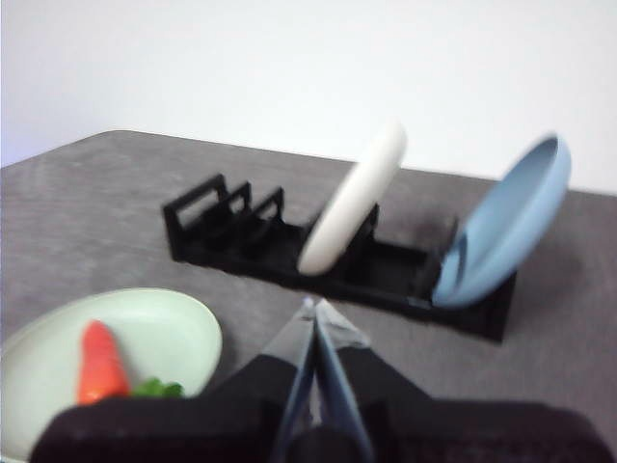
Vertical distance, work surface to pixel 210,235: 25mm
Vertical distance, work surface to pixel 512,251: 124mm
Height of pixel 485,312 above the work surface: 25mm
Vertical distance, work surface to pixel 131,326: 0mm
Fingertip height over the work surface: 221mm
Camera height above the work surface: 311mm
